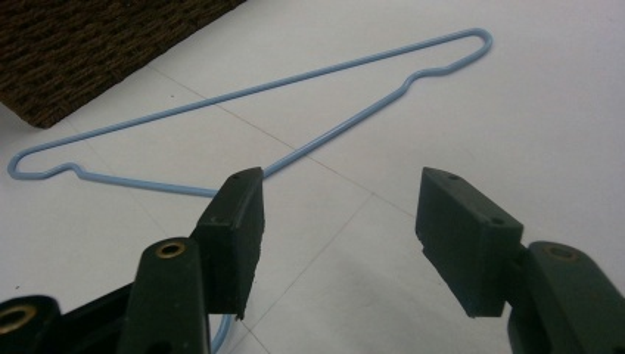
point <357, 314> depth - 14 cm
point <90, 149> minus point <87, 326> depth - 20 cm
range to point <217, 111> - 26 cm
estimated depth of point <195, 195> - 20 cm
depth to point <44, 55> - 27 cm
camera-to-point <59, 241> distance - 20 cm
